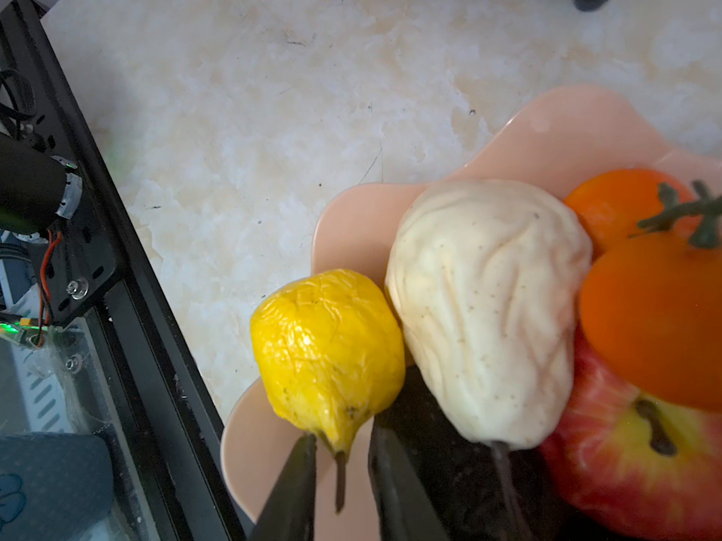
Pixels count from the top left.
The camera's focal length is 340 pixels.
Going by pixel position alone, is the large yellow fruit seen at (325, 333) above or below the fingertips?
Above.
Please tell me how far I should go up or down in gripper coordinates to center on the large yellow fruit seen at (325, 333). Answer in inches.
1.0 inches up.
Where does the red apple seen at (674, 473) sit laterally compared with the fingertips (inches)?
3.5 inches to the right.
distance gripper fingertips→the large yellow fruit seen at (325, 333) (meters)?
0.030 meters.
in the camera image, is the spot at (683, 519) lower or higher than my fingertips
Lower.
